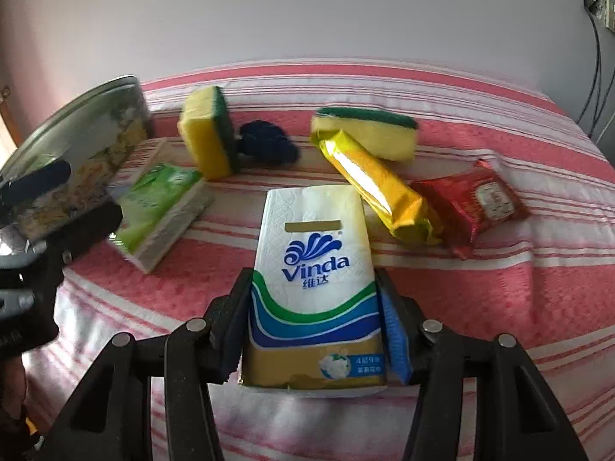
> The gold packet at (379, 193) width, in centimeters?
2.1 centimeters
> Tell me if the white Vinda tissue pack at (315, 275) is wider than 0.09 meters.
no
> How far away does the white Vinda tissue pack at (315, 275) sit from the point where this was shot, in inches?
4.1 inches
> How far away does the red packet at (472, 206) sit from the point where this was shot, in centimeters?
12.3 centimeters
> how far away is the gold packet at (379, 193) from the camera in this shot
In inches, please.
4.9 inches
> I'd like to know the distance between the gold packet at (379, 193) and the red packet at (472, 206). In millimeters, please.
54 millimeters
